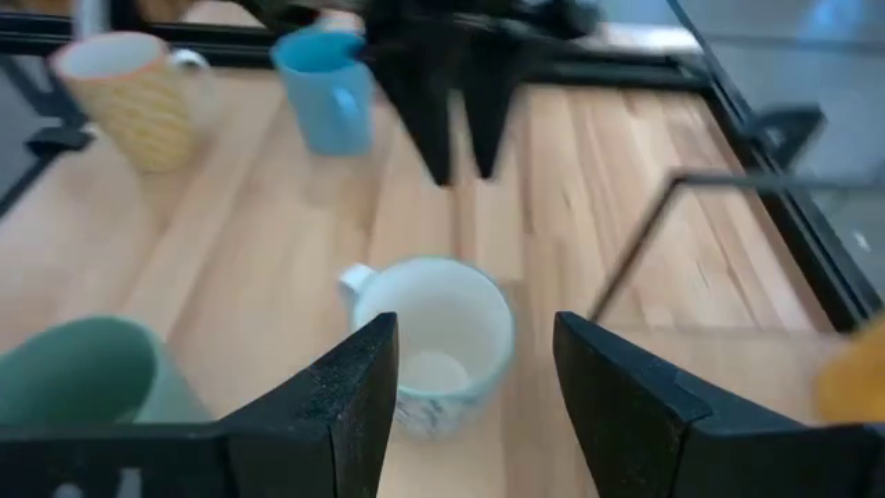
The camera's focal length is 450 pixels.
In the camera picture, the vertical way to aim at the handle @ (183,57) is up.
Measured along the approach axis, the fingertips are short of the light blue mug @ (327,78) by 32.4 cm.
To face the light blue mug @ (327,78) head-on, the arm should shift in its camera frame up.
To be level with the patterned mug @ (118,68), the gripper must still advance 32.0 cm.
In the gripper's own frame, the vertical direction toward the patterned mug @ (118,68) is up.
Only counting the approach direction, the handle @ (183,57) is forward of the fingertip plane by 35.5 cm.
